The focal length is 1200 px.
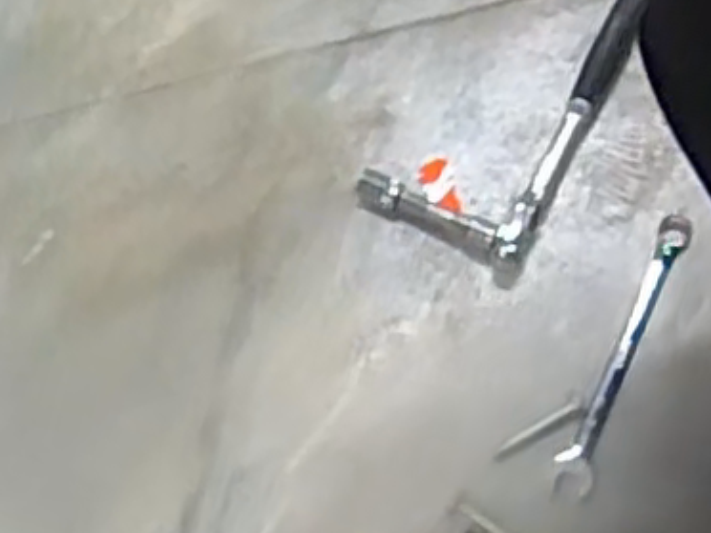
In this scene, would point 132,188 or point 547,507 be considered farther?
point 132,188

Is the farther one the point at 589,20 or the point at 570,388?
the point at 589,20

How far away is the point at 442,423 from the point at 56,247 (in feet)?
0.87

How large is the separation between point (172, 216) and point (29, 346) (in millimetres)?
119

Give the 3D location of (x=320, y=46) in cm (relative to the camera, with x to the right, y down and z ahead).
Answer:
(-2.0, -13.9, 79.6)

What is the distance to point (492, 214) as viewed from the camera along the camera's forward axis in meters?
0.74

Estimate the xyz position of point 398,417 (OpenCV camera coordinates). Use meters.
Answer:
(0.026, 0.090, 0.706)

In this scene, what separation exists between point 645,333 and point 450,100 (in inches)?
7.62

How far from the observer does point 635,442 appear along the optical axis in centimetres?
69.1

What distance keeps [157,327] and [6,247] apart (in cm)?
10.5

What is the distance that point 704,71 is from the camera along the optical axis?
41.6 centimetres

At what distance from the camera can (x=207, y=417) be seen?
0.74 metres

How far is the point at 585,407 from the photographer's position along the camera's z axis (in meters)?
0.69

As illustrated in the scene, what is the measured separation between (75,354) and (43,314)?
3.1 cm

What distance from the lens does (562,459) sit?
687mm

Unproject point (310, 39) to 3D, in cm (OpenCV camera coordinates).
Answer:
(-2.6, -14.4, 79.8)

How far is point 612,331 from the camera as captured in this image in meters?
0.71

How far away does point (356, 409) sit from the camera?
0.71 m

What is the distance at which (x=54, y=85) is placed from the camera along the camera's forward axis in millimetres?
804

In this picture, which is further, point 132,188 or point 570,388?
point 132,188

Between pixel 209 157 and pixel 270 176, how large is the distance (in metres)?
0.04
